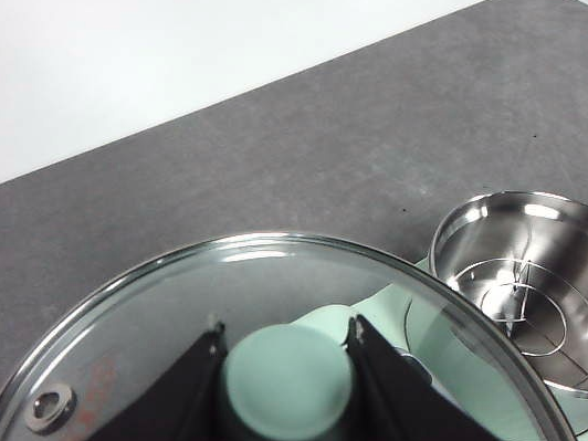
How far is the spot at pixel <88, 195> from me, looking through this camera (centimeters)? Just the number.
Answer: 57.4
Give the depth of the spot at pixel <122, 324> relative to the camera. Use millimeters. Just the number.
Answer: 162
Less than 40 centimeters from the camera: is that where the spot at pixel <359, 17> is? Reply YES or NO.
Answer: NO
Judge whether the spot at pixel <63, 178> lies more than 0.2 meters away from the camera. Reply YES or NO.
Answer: YES
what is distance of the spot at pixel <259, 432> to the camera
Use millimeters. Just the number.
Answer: 92
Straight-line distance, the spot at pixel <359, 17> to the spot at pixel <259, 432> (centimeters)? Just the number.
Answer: 73.1
